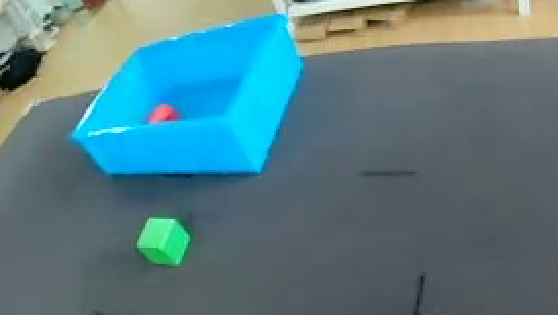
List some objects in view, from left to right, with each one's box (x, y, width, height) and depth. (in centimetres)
- blue plastic bin: [69, 14, 234, 160]; 51.7 cm
- green cube: [137, 217, 53, 49]; 35.3 cm

